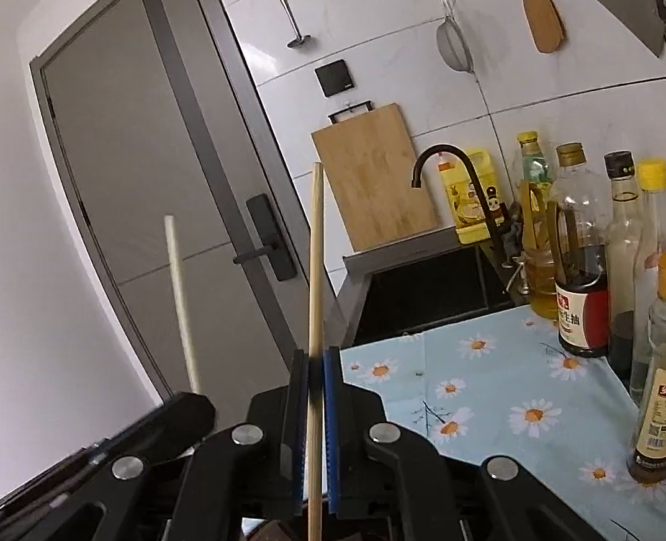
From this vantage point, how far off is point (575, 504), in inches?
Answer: About 9.1 in from the camera.
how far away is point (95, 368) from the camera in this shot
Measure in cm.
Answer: The depth is 127.7 cm.
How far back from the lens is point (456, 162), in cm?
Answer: 93.4 cm, roughly.
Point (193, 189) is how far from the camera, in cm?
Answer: About 116.8 cm from the camera.
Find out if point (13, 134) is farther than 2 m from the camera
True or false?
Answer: false
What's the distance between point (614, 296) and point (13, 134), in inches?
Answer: It's about 72.0 in.
